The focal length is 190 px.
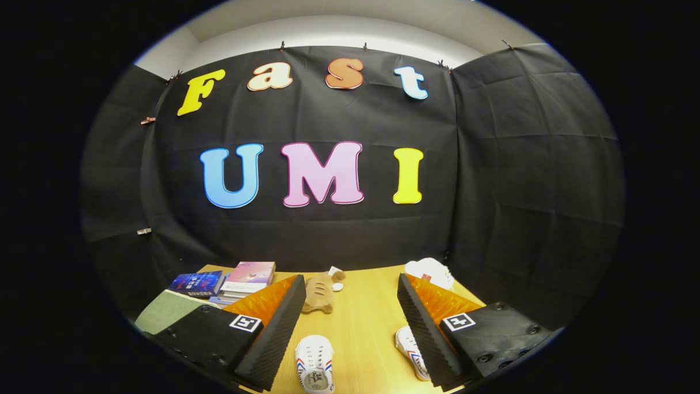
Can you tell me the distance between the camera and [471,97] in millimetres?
734

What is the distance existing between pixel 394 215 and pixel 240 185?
29.07 inches

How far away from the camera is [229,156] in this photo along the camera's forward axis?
0.732 m

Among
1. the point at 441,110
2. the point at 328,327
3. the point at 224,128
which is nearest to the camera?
the point at 328,327

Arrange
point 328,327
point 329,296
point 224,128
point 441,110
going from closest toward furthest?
point 328,327
point 329,296
point 224,128
point 441,110

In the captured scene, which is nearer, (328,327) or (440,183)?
(328,327)

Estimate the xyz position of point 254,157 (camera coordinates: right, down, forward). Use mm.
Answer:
(-424, -203, 754)

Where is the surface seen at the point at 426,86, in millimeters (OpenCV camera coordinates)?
(426, -717, 835)

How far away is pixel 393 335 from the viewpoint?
1.187 feet

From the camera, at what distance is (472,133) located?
797 millimetres

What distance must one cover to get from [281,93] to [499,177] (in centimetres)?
111.6

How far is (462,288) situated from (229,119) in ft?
4.237

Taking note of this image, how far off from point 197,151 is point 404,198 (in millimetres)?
1086

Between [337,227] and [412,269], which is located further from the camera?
[337,227]

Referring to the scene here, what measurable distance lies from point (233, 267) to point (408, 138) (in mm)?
1184

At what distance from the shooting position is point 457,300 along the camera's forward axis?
0.278 ft

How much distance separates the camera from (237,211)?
766 mm

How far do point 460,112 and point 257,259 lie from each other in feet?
4.643

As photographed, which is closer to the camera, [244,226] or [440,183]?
[244,226]

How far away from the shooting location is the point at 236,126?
0.721 metres

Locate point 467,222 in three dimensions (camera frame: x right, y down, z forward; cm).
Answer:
(63.0, 15.6, 87.4)

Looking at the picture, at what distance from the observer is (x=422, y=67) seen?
0.814 meters

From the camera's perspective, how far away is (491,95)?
0.605 metres
